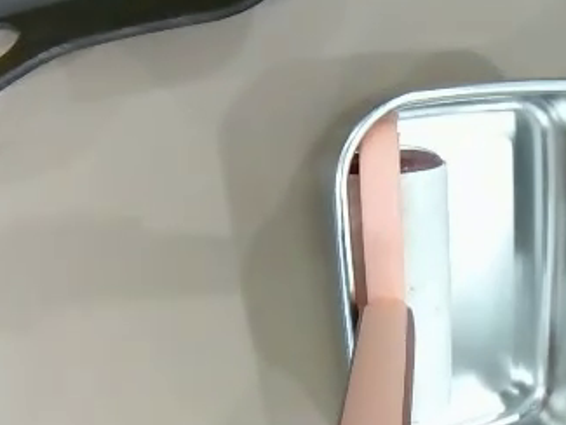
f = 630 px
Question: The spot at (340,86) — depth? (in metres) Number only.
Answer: 0.247

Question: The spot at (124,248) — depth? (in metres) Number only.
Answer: 0.243

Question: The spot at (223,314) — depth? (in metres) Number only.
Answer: 0.258

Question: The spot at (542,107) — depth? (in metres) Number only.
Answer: 0.256

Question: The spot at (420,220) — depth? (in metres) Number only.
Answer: 0.215

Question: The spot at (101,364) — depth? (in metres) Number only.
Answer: 0.251

